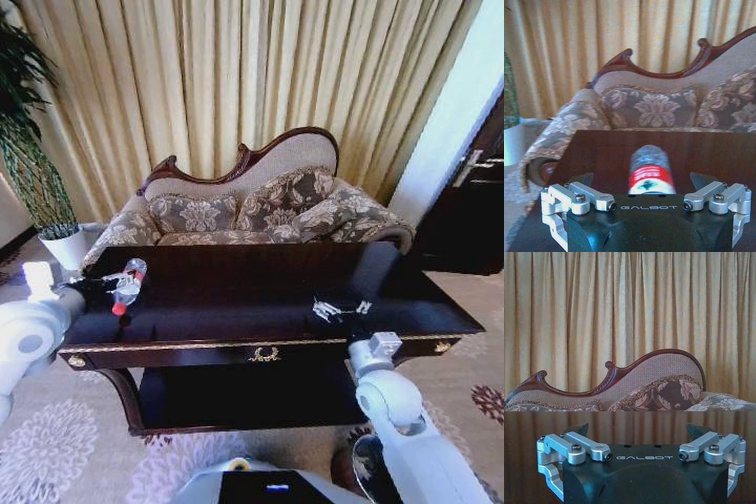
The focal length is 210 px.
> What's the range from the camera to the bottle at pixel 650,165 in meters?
~0.32 m
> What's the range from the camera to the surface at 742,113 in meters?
~1.39 m
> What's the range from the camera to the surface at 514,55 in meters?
~2.10 m
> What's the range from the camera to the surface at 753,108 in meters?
~1.39 m
